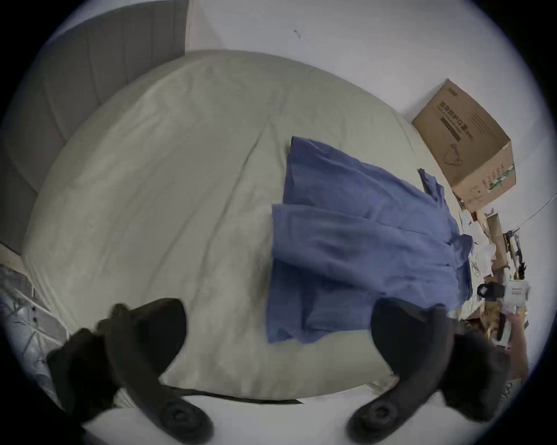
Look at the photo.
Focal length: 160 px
Query: Which is closer to the camera if you compare pixel <197, 139> and pixel <172, 285>?
[1] pixel <197, 139> [2] pixel <172, 285>
Result: 2
Query: Is pixel <191, 332> further back in the scene than pixel <258, 212>?
[1] No [2] Yes
Result: 1
Query: Let me know the depth of pixel <204, 266>.
[1] 0.161 metres [2] 0.114 metres
Result: 1
Query: distance camera pixel <305, 322>
[1] 0.312 metres [2] 0.159 metres [3] 0.082 metres [4] 0.042 metres
Result: 2
Query: Pixel <303, 351> — depth?
[1] 1.325 metres [2] 0.147 metres [3] 0.306 metres [4] 0.637 metres
Result: 2
